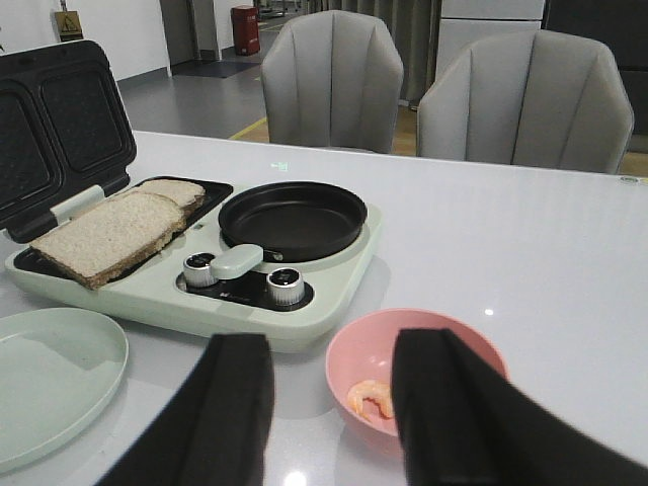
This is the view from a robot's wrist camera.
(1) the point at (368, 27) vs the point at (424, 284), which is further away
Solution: Of the point at (368, 27) and the point at (424, 284), the more distant from the viewpoint is the point at (368, 27).
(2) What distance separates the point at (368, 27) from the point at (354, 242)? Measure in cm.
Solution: The distance separating the point at (368, 27) and the point at (354, 242) is roughly 138.8 centimetres.
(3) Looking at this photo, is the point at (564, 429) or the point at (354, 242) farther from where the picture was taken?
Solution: Comparing the point at (354, 242) and the point at (564, 429), the more distant object is the point at (354, 242).
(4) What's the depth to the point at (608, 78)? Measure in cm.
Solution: In camera coordinates, the point at (608, 78) has a depth of 111.4 centimetres.
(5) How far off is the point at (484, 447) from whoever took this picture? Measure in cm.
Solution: The point at (484, 447) appears at a camera distance of 7.5 centimetres.
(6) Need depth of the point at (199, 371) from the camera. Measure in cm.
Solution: The distance from the camera to the point at (199, 371) is 9.0 centimetres.
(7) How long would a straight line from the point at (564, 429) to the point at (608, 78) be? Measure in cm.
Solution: The point at (608, 78) lies at a distance from the point at (564, 429) of about 126.0 centimetres.
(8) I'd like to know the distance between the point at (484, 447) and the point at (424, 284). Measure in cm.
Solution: Taking depth into account, the point at (484, 447) and the point at (424, 284) are 49.5 centimetres apart.
